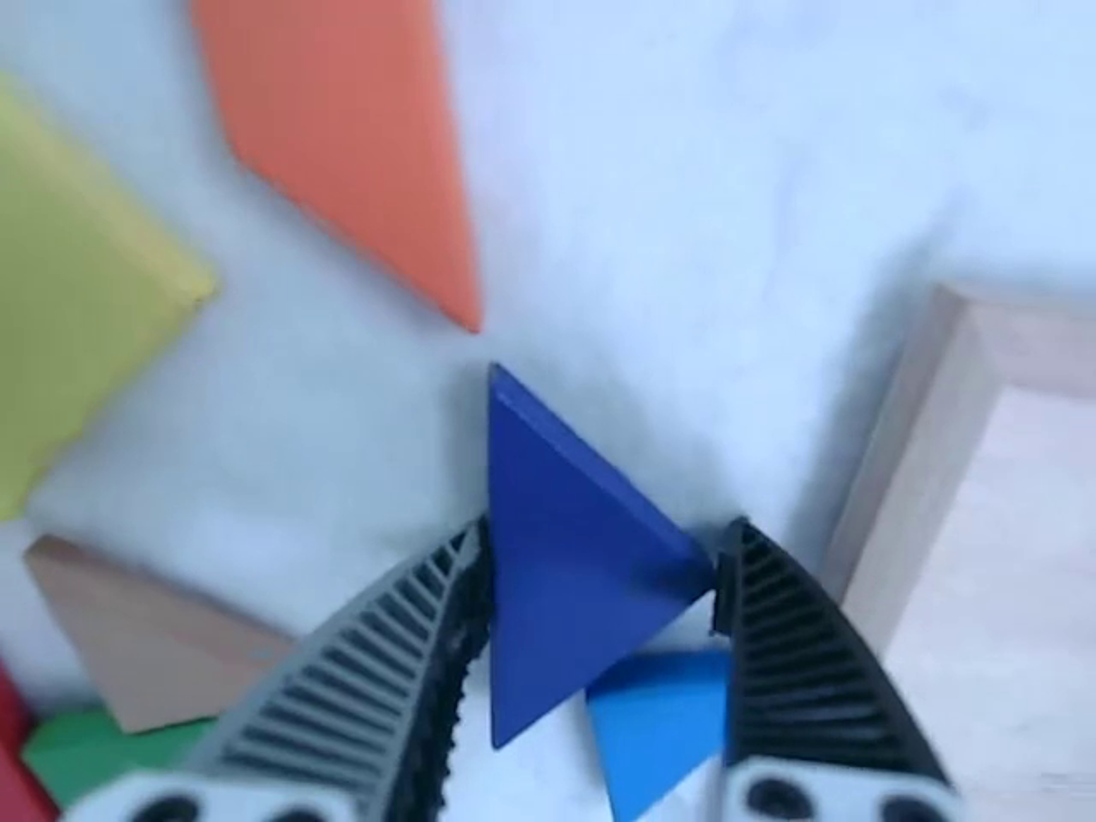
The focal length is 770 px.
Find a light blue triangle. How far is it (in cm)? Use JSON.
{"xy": [660, 728], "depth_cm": 12.4}
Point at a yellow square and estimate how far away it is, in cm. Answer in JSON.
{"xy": [69, 276], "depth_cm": 9.1}
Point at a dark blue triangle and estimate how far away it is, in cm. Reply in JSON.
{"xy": [574, 548], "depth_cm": 10.6}
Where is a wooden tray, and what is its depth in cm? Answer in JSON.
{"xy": [908, 446], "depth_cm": 10.6}
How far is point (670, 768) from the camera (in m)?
0.127
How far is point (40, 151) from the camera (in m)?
0.085
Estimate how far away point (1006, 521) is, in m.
0.114
